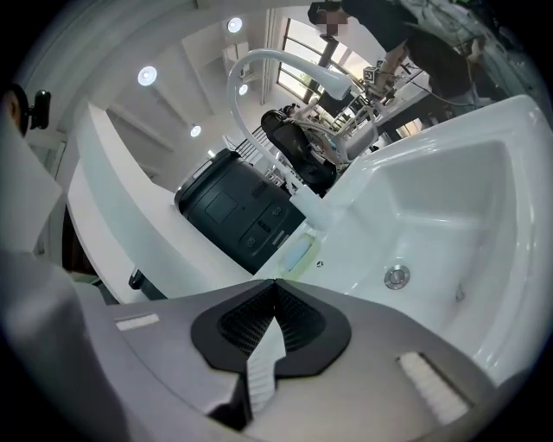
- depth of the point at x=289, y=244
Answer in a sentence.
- The point at x=289, y=244 has a depth from the camera of 36.3 centimetres.
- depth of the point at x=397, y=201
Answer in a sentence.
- The point at x=397, y=201 has a depth from the camera of 27.2 centimetres.
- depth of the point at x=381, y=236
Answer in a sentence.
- The point at x=381, y=236 has a depth from the camera of 28.0 centimetres.
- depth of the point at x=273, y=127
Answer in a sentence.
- The point at x=273, y=127 has a depth from the camera of 93.6 centimetres.
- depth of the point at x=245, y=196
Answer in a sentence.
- The point at x=245, y=196 has a depth from the camera of 71.5 centimetres.
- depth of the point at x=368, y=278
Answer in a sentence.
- The point at x=368, y=278 has a depth from the camera of 25.9 centimetres.
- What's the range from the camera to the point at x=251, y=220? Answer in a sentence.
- The point at x=251, y=220 lies at roughly 70.4 centimetres from the camera.
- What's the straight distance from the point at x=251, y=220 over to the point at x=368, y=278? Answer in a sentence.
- The point at x=251, y=220 and the point at x=368, y=278 are 58.7 centimetres apart.
